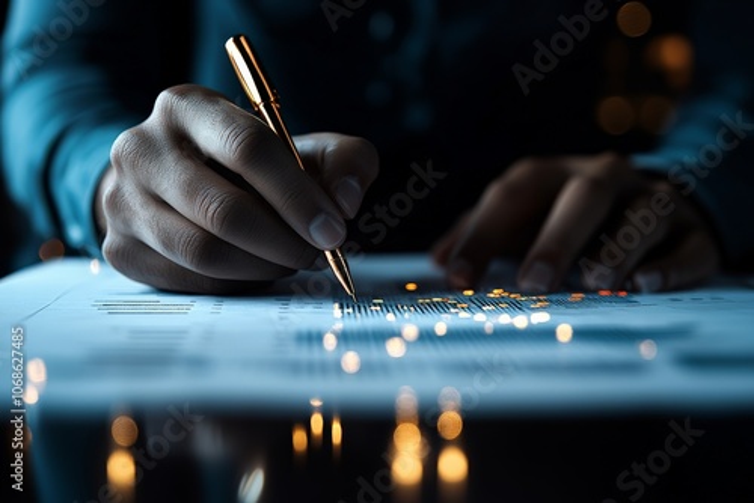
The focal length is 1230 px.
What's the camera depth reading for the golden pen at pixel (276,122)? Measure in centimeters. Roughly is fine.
54 cm
